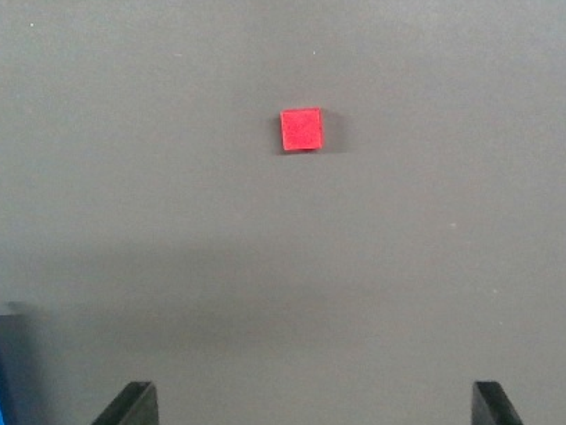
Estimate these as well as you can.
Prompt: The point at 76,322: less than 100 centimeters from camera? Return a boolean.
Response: True

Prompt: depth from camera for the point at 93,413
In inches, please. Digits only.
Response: 24.6

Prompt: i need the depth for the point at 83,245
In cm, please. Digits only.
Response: 58.2

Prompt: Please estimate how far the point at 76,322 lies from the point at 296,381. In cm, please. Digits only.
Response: 24.5

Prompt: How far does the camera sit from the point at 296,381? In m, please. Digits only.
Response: 0.593

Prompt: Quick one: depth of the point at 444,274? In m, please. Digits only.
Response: 0.549

